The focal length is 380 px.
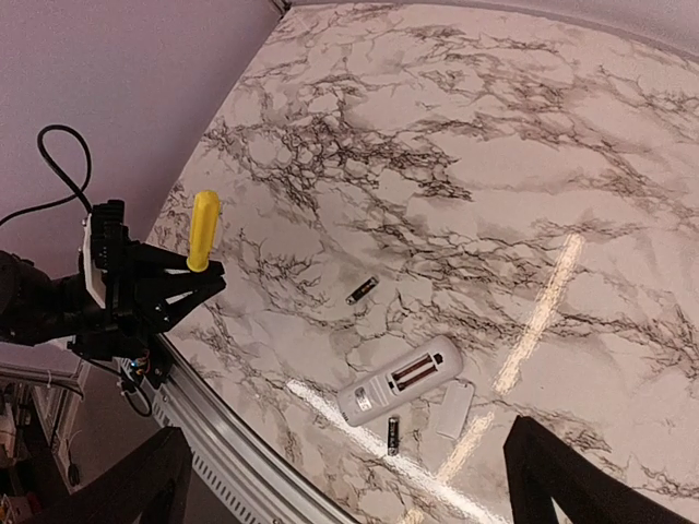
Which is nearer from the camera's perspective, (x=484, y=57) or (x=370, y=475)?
(x=370, y=475)

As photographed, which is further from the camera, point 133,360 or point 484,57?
point 133,360

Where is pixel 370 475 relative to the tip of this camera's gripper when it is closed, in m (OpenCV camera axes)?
(0.031, 0.187, 0.275)

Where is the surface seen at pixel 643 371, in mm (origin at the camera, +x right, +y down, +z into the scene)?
(291, 108, 269)

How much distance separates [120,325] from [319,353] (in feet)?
0.783

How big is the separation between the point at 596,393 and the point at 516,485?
0.291 m

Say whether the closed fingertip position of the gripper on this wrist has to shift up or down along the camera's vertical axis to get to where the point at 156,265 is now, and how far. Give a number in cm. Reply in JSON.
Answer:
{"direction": "up", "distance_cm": 4.6}

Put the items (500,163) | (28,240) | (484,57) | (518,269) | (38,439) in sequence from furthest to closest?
(38,439), (28,240), (484,57), (500,163), (518,269)

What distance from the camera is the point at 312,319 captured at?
45.9 cm

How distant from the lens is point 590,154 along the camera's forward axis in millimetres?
348

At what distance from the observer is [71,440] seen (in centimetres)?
68.0

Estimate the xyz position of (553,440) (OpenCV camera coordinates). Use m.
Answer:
(0.052, 0.045, 0.075)

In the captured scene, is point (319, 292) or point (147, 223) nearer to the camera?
point (319, 292)

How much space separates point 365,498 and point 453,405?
0.148 m

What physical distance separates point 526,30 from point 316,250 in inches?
17.27

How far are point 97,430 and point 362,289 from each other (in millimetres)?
664

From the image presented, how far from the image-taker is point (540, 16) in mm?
419

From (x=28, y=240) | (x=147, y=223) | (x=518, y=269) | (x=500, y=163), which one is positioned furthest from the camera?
(x=147, y=223)

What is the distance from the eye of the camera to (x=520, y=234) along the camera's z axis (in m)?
0.369

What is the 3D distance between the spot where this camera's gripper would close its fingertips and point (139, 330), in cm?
26.6

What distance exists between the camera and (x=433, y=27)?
1.649 ft

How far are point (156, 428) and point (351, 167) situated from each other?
524mm

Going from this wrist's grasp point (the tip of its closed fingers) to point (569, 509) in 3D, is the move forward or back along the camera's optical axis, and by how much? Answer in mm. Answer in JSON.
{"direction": "back", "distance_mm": 35}

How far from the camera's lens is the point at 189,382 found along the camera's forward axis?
0.530 m

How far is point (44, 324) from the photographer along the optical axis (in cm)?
25.8

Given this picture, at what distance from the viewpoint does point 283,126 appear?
1.924 ft

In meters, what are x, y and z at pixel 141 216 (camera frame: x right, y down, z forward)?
(-0.424, -0.091, 0.723)
